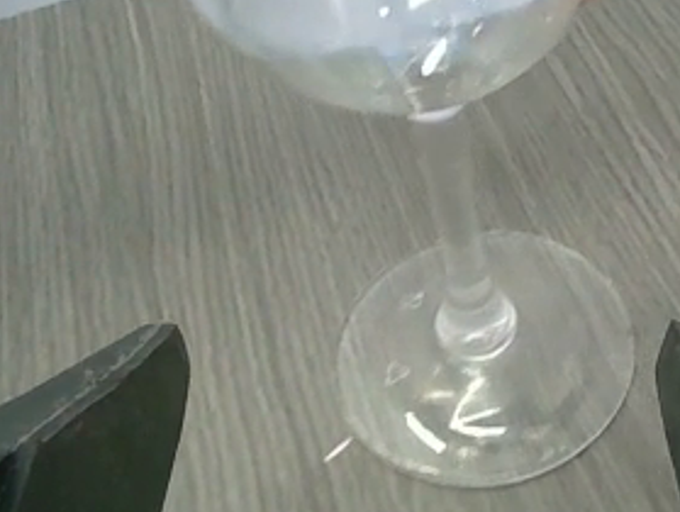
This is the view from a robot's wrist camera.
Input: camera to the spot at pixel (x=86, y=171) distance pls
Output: Looking through the camera, the spot at pixel (x=86, y=171) is about 29.1 cm away.
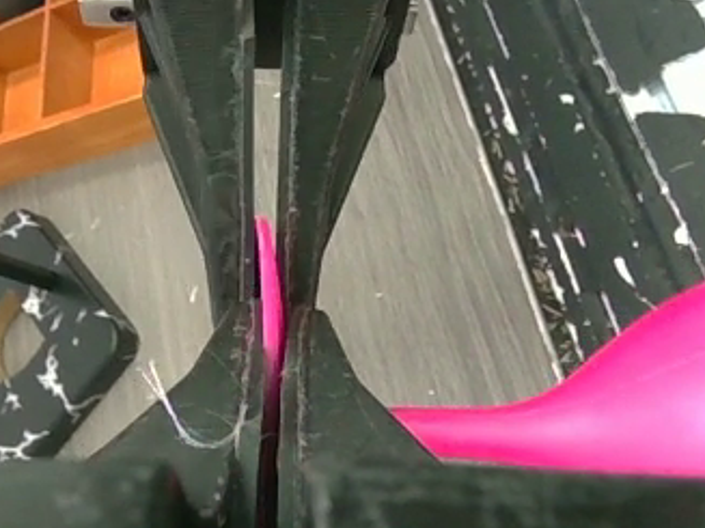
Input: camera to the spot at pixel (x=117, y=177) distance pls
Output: Looking through the camera, the spot at pixel (x=117, y=177) is about 52.0 cm away.
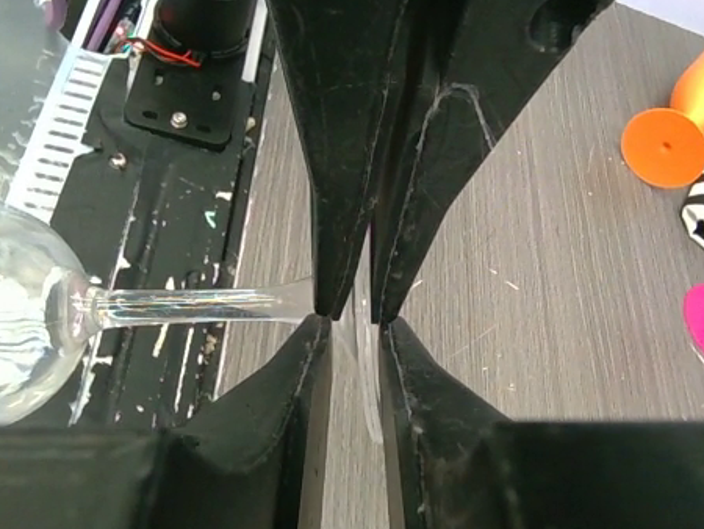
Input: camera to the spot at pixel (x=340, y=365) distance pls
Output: Looking through the camera, the spot at pixel (x=340, y=365) is about 38.4 cm away.
